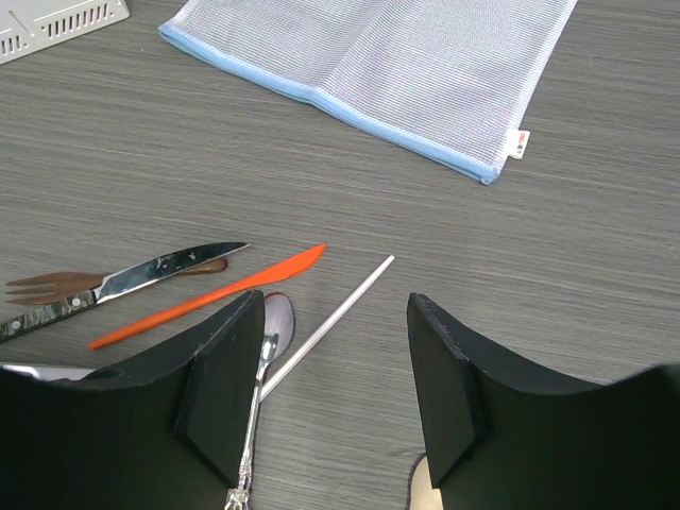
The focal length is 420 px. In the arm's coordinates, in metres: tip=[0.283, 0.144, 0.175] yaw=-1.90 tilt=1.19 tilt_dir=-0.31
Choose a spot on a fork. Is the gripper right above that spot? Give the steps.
Fork: at (50, 287)
Going straight down, the gripper lands at: (347, 348)
Gap right in the image ≈ -0.226 m
Gap up in the image ≈ 0.042 m
Image right, in the arm's axes = (cos(yaw), sin(yaw)) = (cos(-1.90), sin(-1.90)) = (-0.323, -0.946)
Image up, in the arm's axes = (-sin(yaw), cos(yaw)) = (0.946, -0.323)
Move = gap right * image right + gap up * image up = -0.226 * (-0.323, -0.946) + 0.042 * (0.946, -0.323) = (0.113, 0.200) m
Target = tip + move = (0.283, 0.144) + (0.113, 0.200) = (0.396, 0.344) m
Distance to move = sqrt(0.113^2 + 0.200^2) = 0.230 m
Lined up (within 0.02 m)? 0.230 >= 0.02, so no
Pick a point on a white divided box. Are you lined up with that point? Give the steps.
White divided box: at (34, 26)
Going straight down, the gripper lands at: (347, 348)
Gap right in the image ≈ -0.271 m
Gap up in the image ≈ 0.267 m
Image right, in the arm's axes = (cos(yaw), sin(yaw)) = (cos(-1.90), sin(-1.90)) = (-0.323, -0.946)
Image up, in the arm's axes = (-sin(yaw), cos(yaw)) = (0.946, -0.323)
Move = gap right * image right + gap up * image up = -0.271 * (-0.323, -0.946) + 0.267 * (0.946, -0.323) = (0.340, 0.170) m
Target = tip + move = (0.283, 0.144) + (0.340, 0.170) = (0.623, 0.314) m
Distance to move = sqrt(0.340^2 + 0.170^2) = 0.380 m
Lined up (within 0.02 m)? 0.380 >= 0.02, so no
